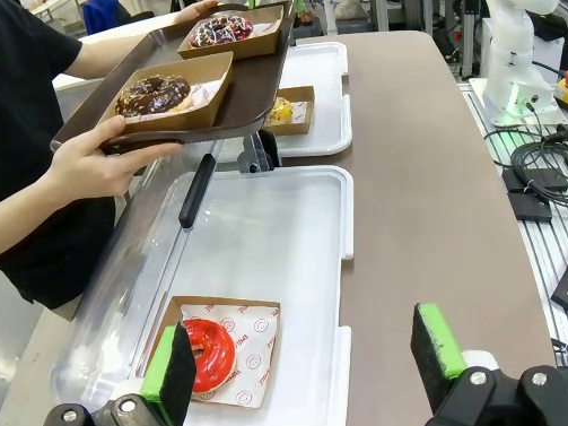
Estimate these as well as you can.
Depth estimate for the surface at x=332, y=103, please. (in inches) Around 31.4 in.
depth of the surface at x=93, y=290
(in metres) It's 0.506 m away.
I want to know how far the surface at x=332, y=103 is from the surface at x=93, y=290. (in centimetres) Somewhere around 56.4 cm.
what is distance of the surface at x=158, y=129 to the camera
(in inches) Its depth is about 16.2 in.
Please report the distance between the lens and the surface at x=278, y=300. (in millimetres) I'd estimate 490 mm.
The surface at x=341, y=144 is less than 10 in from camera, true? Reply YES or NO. NO
